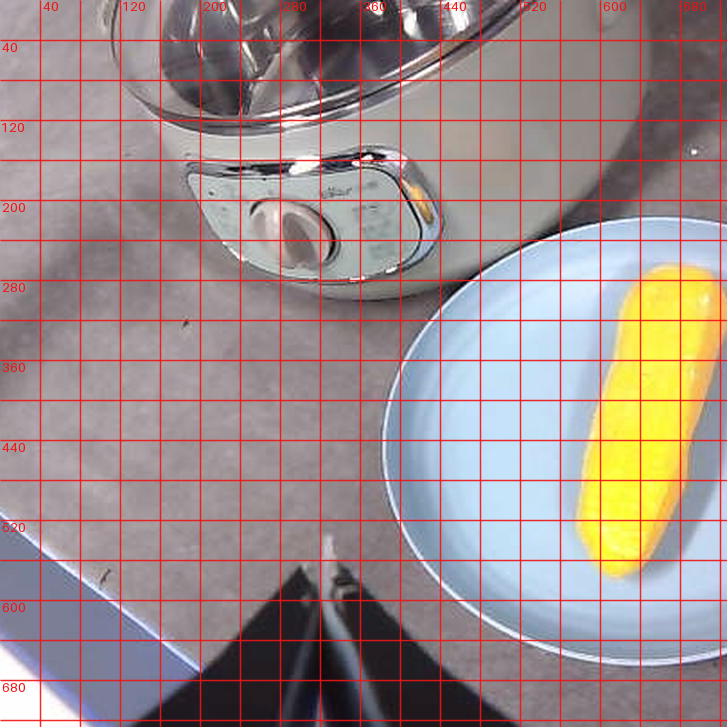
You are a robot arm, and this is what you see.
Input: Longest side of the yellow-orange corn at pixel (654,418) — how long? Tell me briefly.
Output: Estimated 5.2 inches.
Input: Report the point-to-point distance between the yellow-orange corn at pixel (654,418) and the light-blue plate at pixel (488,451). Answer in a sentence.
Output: The distance is about 3.0 inches.
